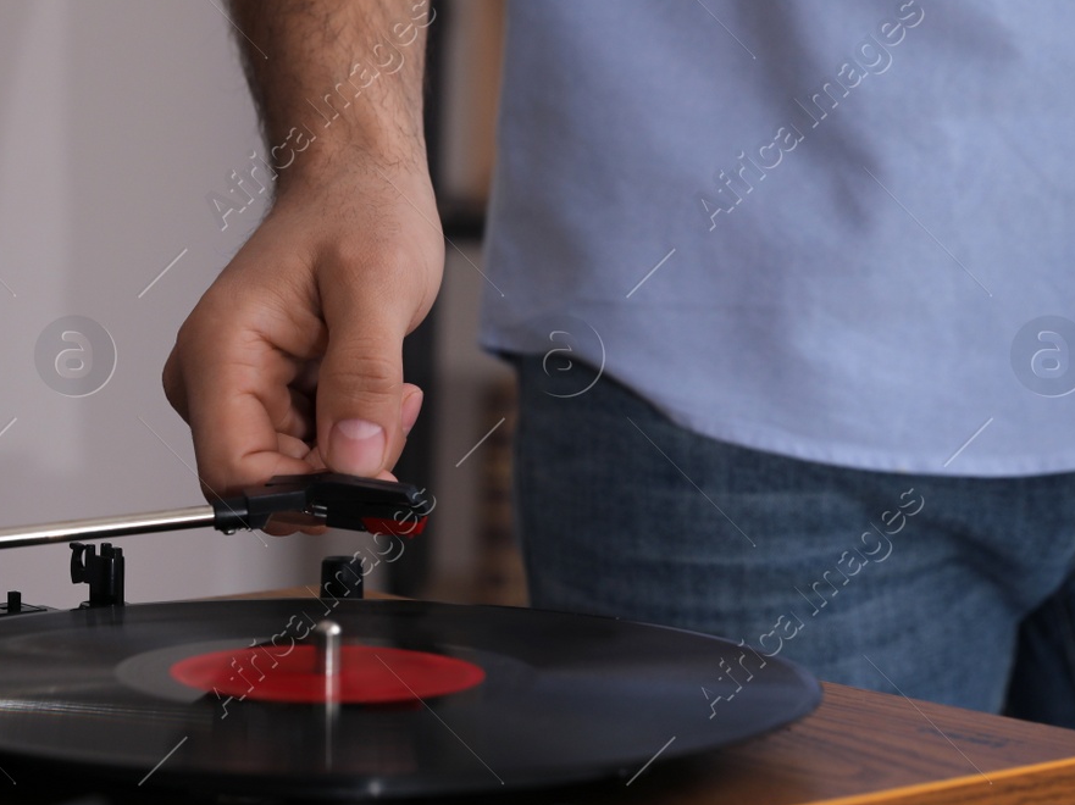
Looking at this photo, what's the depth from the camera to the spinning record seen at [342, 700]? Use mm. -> 680
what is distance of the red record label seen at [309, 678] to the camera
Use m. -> 0.709
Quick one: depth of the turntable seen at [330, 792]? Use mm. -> 556
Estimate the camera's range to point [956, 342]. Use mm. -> 1022
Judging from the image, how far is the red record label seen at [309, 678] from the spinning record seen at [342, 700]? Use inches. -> 1.2
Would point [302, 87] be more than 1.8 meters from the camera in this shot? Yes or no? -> No.
